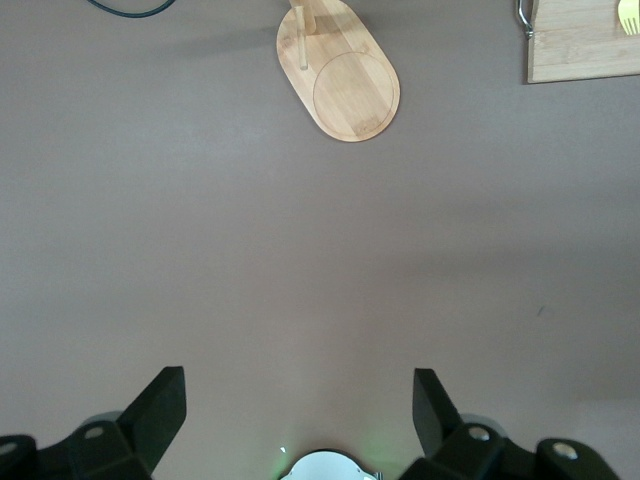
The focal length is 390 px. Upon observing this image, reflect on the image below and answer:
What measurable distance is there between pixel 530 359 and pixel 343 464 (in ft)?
1.249

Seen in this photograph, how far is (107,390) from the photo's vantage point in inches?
28.17

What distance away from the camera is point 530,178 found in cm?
59.6

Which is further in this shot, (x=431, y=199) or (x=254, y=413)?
(x=254, y=413)

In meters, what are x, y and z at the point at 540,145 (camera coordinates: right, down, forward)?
(0.331, -0.151, 0.586)

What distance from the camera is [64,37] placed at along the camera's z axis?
1.941 ft

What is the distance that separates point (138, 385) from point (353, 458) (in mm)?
420

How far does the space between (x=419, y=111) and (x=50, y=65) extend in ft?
1.896

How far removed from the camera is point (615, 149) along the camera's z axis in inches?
22.86

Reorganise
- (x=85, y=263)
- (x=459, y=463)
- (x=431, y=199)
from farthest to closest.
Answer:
1. (x=85, y=263)
2. (x=431, y=199)
3. (x=459, y=463)

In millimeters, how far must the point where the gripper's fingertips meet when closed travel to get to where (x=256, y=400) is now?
592

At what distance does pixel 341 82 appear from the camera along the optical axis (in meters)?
0.573

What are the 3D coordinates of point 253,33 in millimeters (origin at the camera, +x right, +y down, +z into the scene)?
(-104, -315, 576)

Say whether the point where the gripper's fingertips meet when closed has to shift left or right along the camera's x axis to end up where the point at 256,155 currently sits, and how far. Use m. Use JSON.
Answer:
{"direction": "left", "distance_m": 0.095}

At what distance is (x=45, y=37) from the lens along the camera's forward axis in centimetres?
59.3

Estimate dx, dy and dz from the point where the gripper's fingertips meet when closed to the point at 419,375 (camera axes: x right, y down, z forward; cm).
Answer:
(4.5, -1.4, -2.3)

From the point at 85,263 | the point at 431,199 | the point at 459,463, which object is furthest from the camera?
the point at 85,263

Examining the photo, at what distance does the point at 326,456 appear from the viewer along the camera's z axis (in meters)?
0.704

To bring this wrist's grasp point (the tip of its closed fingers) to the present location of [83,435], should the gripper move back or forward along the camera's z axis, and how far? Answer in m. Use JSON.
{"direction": "back", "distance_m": 0.063}

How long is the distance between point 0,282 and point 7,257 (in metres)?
0.051

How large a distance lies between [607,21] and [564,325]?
456 mm

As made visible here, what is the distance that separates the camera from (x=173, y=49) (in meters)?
0.586

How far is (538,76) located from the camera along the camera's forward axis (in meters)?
0.552

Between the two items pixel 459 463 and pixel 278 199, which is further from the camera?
pixel 278 199

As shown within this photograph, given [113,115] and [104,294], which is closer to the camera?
[113,115]

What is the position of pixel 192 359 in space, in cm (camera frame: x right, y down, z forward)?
(-23.4, 20.6, 69.2)

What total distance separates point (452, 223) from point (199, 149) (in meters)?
0.420
